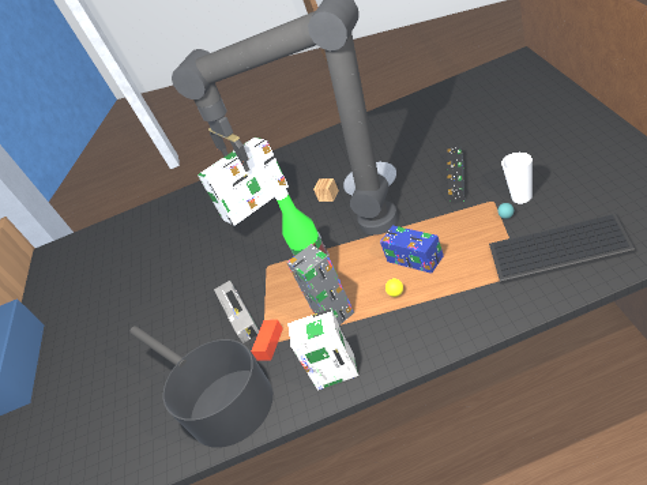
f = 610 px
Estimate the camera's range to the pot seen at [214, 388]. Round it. 5 feet
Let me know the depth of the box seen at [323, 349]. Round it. 4 feet
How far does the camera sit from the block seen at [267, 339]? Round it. 5 feet
